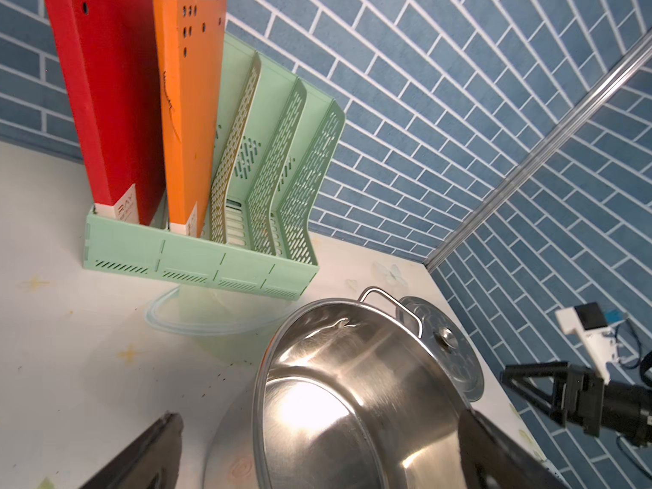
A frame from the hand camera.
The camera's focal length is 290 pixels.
What's the approach-axis offset to the pot at (344, 415) from the fingertips in cm? Answer in JSON. Answer: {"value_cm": 22.0}
The pot at (344, 415) right of the gripper? Answer in JSON. Answer: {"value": true}
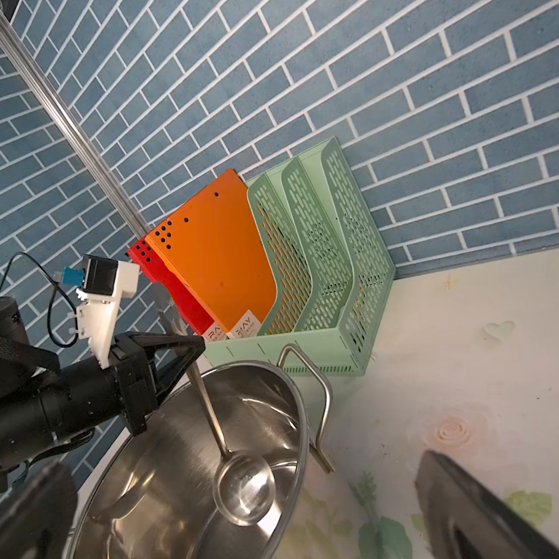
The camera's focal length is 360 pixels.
What's the approach-axis offset to the steel pot at (153, 527) from the fingertips in cm? Answer in JSON. Answer: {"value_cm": 18.3}
The steel pot at (153, 527) right of the gripper? Answer in JSON. Answer: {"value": false}
